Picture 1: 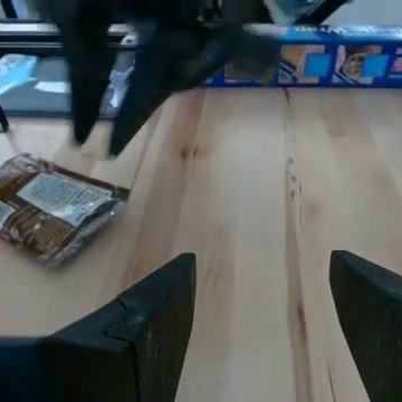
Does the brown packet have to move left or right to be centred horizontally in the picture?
right
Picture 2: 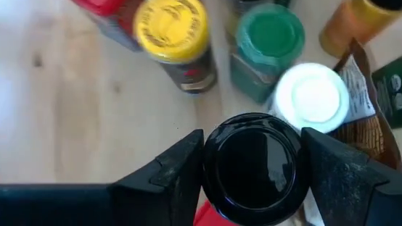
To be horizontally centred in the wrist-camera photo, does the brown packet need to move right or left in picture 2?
left
